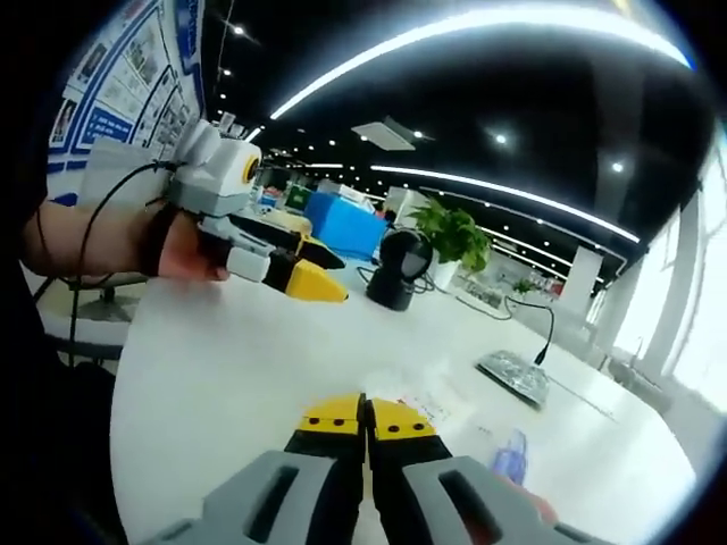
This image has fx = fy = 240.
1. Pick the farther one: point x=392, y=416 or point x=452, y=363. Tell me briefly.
Point x=452, y=363 is the more distant one.
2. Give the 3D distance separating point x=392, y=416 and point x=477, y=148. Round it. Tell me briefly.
Roughly 4.0 metres.
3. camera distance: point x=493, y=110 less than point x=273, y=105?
Yes.
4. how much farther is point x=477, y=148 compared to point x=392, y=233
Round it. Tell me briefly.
Looks like 2.7 metres.
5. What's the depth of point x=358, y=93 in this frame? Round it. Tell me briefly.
I'd estimate 2.9 metres.
